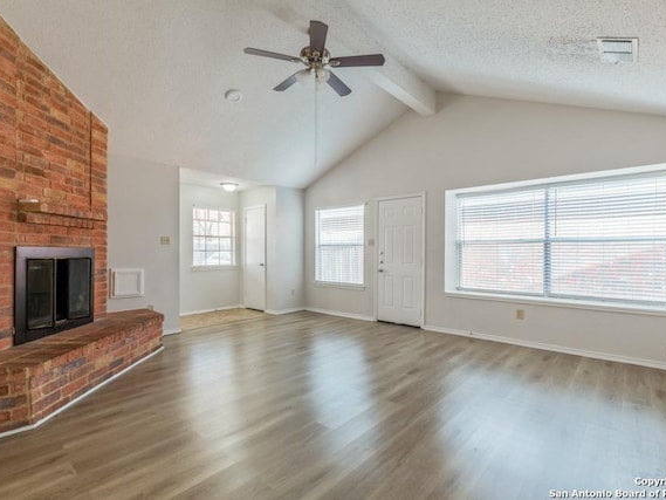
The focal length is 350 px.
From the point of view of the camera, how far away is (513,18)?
248cm

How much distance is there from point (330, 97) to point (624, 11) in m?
3.34

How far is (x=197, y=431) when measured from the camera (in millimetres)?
2391

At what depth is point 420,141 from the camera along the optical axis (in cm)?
547

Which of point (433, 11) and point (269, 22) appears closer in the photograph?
point (433, 11)

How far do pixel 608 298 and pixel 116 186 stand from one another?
6163 mm

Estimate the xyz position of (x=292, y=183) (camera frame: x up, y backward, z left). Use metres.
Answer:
(1.28, -6.80, 0.78)

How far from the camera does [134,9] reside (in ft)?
10.0

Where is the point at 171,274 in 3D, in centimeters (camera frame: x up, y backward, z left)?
(-36, -519, 233)

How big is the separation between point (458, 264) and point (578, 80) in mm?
2762

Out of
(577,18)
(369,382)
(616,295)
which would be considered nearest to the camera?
(577,18)

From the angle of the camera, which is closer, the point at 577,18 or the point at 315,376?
the point at 577,18

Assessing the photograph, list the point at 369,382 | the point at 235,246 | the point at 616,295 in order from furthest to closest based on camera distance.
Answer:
1. the point at 235,246
2. the point at 616,295
3. the point at 369,382

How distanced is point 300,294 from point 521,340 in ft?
13.4

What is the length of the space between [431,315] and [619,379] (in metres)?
2.41

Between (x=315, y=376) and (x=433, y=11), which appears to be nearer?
(x=433, y=11)

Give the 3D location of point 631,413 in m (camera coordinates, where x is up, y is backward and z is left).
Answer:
(-1.22, -2.59, -2.23)

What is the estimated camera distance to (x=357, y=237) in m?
6.40

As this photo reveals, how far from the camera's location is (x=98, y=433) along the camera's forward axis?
239cm

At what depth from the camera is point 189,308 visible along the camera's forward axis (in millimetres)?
6724

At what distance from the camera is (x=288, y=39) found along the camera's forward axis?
3.77m

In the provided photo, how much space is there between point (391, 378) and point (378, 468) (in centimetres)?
140

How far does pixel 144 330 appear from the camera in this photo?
396 cm
